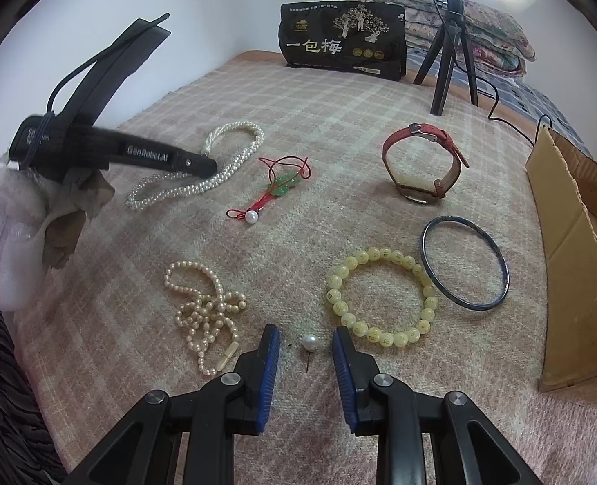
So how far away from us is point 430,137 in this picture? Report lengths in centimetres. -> Approx. 14.0 centimetres.
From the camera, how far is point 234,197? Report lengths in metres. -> Approx. 0.189 metres.
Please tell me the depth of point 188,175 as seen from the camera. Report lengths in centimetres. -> Approx. 21.4 centimetres.
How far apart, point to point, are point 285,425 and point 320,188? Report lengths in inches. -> Approx. 6.1 inches.
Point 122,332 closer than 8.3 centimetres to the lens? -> No.
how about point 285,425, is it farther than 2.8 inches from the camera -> Yes.
